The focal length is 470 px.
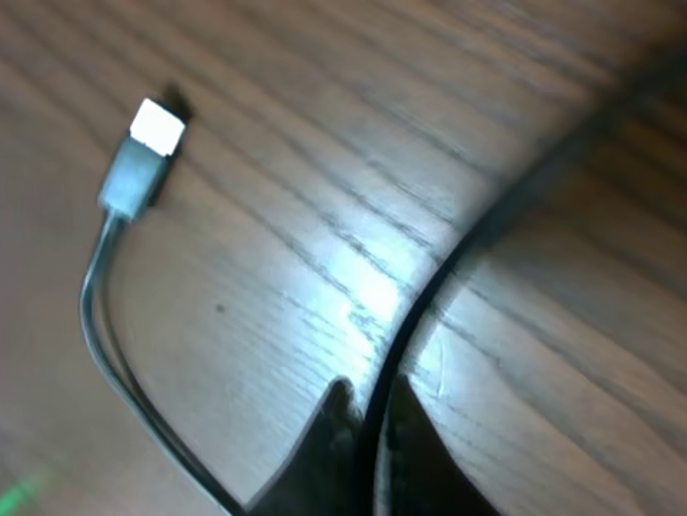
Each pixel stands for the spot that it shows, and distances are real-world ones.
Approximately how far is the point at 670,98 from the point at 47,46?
18.1 cm

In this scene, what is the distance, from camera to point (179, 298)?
0.173 m

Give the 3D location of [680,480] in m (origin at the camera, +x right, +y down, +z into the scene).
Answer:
(0.088, 0.058, 0.117)

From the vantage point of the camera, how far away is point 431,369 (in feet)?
0.450

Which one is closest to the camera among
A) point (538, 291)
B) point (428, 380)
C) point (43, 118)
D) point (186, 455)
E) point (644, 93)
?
point (644, 93)

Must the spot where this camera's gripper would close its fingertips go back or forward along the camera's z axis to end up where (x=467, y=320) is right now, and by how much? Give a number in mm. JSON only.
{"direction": "forward", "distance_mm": 32}

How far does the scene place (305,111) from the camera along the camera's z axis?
12.5 cm

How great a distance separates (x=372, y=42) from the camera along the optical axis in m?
0.111

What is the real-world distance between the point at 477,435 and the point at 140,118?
5.58 inches

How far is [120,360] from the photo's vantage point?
203mm

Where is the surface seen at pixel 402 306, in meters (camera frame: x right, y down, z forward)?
(0.017, 0.014, 0.134)

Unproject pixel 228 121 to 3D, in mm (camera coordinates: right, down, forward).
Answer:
(-34, -40, 136)

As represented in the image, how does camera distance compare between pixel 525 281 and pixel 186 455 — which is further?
pixel 186 455

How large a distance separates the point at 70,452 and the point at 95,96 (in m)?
0.198

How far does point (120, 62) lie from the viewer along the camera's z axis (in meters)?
0.145

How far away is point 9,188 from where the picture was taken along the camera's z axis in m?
0.193

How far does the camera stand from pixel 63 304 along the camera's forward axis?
0.676ft

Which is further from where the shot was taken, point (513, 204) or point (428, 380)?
point (428, 380)

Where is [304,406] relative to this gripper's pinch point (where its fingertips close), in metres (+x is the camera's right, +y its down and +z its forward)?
(-0.017, 0.018, 0.071)

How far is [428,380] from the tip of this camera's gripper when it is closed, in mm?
50

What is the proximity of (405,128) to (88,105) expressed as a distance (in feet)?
0.365

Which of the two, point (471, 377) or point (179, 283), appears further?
point (179, 283)

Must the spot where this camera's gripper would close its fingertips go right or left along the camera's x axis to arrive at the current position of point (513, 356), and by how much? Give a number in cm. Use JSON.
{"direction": "right", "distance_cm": 4.3}

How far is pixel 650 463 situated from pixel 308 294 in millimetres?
105

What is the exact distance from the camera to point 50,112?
0.166 meters

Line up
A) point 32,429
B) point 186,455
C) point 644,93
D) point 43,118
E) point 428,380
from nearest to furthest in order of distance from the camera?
point 644,93 → point 428,380 → point 43,118 → point 186,455 → point 32,429

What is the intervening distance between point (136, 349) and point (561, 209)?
17.0 cm
